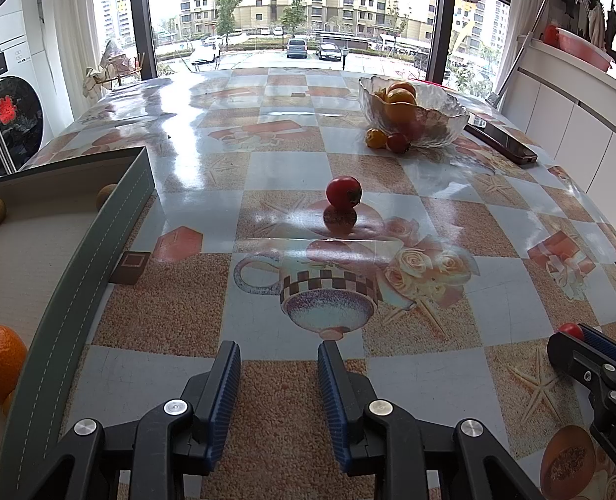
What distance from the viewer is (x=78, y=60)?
1078 millimetres

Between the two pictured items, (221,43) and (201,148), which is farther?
(221,43)

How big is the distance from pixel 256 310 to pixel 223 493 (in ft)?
0.279

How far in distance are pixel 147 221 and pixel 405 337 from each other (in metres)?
0.174

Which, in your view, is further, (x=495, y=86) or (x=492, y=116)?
(x=495, y=86)

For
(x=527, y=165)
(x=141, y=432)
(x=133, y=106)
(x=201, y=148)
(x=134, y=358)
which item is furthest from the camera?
(x=133, y=106)

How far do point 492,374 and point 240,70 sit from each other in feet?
2.043

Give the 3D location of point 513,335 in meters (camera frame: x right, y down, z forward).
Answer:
(0.117, 0.045, 0.140)

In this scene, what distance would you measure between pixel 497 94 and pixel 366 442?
6.631ft

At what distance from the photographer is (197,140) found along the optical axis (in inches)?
10.88

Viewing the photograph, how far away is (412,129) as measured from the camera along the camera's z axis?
0.272m

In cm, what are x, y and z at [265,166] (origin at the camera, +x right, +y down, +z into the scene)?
(-3.3, -6.8, 24.0)

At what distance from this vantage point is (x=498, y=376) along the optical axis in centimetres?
12.2

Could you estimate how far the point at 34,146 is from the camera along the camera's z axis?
3.215 feet

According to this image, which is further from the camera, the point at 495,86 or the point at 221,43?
the point at 221,43

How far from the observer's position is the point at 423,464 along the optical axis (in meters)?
0.055

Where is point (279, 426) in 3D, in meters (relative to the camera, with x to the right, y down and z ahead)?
(-0.010, 0.068, 0.104)

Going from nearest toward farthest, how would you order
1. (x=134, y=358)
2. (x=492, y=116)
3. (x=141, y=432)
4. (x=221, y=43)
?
(x=141, y=432), (x=134, y=358), (x=492, y=116), (x=221, y=43)

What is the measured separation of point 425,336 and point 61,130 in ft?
6.272

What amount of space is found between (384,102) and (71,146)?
0.377 metres

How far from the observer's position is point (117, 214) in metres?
0.153

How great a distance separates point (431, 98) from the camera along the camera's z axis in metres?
0.330

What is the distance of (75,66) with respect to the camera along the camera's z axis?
1081mm
